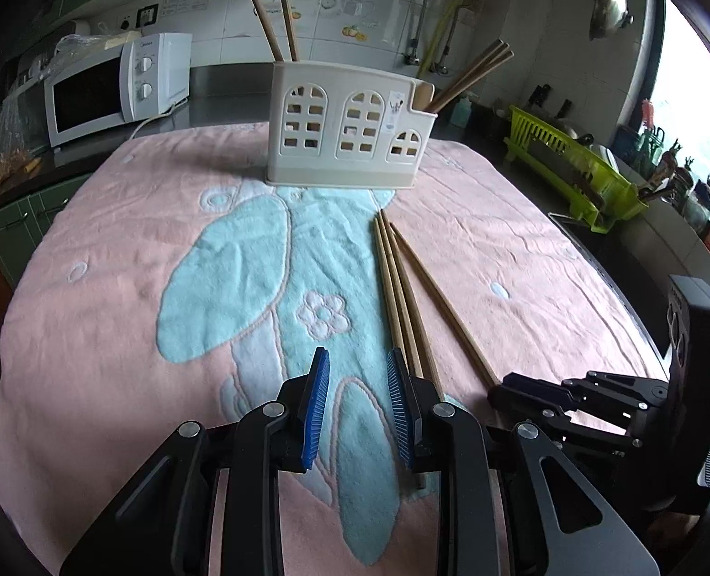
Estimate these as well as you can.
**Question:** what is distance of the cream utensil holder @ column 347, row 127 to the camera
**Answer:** 26.4 centimeters

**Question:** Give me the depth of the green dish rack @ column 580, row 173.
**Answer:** 49.8 centimeters

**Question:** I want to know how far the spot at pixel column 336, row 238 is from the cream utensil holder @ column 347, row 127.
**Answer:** 12.7 centimeters

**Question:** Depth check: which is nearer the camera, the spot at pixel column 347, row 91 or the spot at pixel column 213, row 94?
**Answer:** The spot at pixel column 347, row 91

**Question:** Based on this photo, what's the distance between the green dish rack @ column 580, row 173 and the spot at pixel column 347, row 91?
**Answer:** 64.5 centimeters

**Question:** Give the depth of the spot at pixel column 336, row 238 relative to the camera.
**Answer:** 25.0 centimeters

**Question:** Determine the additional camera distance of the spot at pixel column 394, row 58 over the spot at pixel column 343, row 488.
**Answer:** 70.1 centimeters

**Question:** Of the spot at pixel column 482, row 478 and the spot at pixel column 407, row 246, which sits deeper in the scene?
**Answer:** The spot at pixel column 407, row 246

